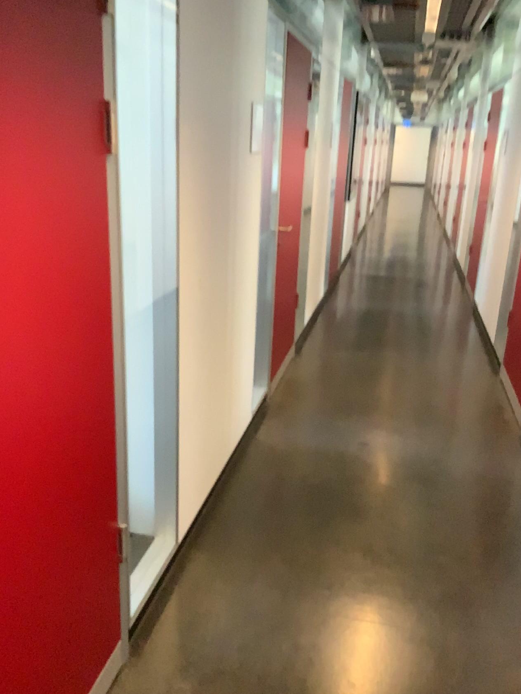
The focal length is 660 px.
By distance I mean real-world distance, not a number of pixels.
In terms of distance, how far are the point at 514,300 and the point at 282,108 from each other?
209 centimetres

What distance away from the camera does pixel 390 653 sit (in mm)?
2130

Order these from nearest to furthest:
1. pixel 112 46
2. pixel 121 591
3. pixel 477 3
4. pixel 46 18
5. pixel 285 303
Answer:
pixel 46 18, pixel 112 46, pixel 121 591, pixel 477 3, pixel 285 303

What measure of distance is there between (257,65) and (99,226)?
147 cm

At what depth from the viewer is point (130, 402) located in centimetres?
184

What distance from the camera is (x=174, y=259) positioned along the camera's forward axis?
6.62 feet

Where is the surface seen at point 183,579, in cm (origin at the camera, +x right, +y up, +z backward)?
(-29, -86, -244)

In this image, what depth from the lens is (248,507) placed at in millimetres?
2938

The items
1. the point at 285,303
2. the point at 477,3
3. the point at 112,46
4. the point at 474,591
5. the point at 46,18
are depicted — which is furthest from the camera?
the point at 285,303

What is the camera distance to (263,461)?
3.37 metres

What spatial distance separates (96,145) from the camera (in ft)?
5.03

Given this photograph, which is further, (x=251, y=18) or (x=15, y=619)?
(x=251, y=18)

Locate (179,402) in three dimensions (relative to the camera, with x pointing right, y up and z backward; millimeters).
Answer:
(-275, -191, -2272)

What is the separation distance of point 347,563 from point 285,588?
0.98ft

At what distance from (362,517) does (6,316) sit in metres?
2.08

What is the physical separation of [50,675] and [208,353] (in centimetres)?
135

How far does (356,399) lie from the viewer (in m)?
4.25

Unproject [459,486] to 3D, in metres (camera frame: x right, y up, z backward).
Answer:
(0.97, -0.68, -3.23)

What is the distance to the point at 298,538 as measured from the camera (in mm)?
2722

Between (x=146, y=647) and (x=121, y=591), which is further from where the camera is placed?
(x=146, y=647)

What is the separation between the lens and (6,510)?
1.29 meters

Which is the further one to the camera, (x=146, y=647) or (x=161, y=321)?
(x=146, y=647)

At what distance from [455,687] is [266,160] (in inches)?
105
